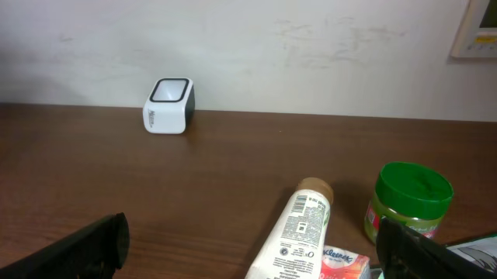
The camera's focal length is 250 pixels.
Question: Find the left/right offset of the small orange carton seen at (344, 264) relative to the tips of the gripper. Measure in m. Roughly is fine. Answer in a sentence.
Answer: Measured left/right from the fingertips, the small orange carton seen at (344, 264) sits 0.09m right.

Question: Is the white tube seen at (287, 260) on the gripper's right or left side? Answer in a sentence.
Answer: The side of the gripper that the white tube seen at (287, 260) is on is the right.

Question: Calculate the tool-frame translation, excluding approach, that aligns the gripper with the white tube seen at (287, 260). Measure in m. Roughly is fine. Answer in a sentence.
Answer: The in-plane displacement from the gripper axis to the white tube seen at (287, 260) amounts to 0.04m right and 0.13m down.

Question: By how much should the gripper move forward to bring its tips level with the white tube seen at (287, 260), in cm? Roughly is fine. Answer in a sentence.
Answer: The along-axis distance from the fingertips to the white tube seen at (287, 260) works out to 9cm.

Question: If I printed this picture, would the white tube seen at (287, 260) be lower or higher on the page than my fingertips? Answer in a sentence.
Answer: In the picture, the white tube seen at (287, 260) appears lower than the fingertips.

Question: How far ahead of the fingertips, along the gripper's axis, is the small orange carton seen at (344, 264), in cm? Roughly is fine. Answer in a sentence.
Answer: Looking down the gripper's axis, the fingertips are behind the small orange carton seen at (344, 264) by 9cm.

